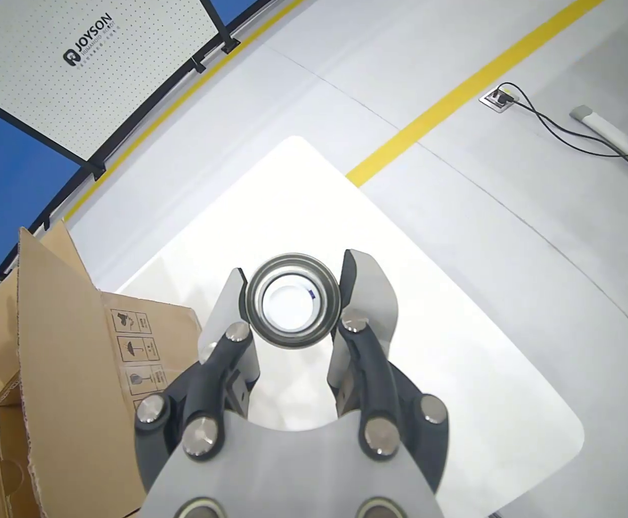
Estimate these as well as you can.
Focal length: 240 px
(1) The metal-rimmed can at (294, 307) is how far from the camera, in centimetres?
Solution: 9.8 centimetres
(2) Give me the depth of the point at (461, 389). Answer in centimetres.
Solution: 27.8 centimetres
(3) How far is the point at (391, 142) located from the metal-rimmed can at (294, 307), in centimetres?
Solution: 117.3 centimetres
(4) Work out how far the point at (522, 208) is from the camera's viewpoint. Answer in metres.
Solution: 0.848 metres
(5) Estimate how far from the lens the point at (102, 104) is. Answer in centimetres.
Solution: 159.6 centimetres
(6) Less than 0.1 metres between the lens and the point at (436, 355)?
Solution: no
